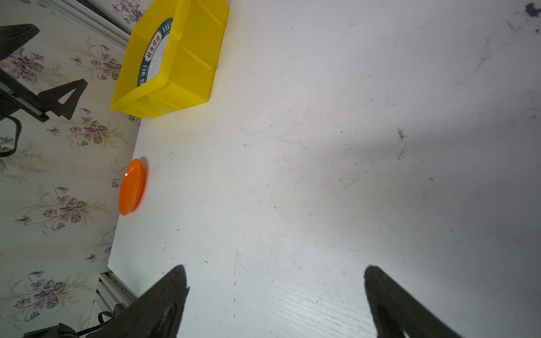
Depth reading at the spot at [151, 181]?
48.6 cm
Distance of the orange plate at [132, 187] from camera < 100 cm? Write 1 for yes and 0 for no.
1
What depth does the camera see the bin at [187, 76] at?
34.8 cm
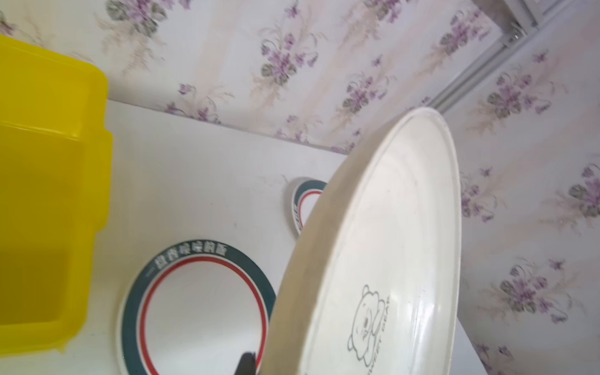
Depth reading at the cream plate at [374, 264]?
14.8 cm
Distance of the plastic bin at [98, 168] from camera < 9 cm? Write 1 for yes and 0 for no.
0
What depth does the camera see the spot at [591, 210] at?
56.9 cm
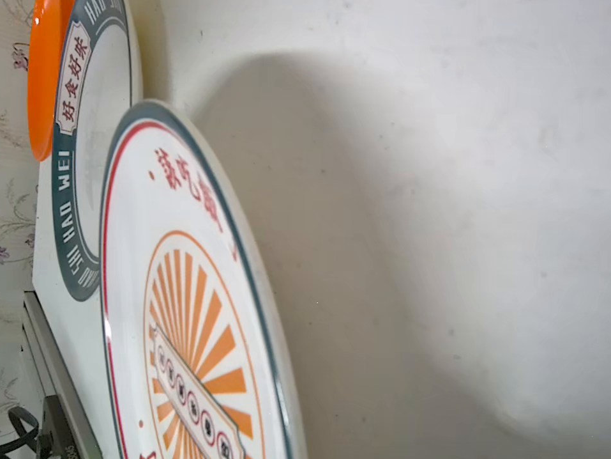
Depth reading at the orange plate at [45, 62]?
40.1 cm
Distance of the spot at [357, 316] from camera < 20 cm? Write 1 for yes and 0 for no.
1
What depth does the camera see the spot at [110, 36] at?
26.5 cm
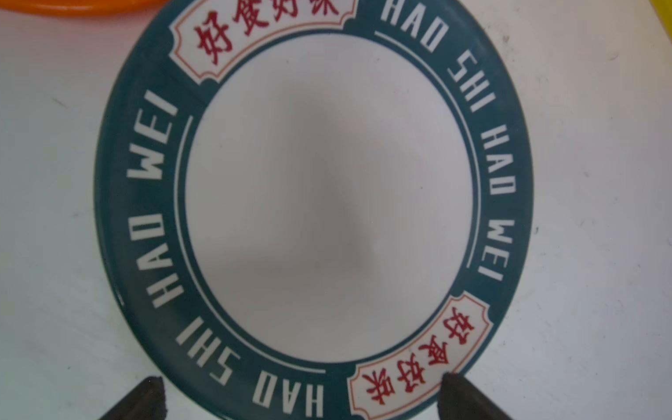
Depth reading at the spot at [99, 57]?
9.8 cm
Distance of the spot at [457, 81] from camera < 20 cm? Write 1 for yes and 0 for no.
1
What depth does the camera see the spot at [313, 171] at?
12.4 cm
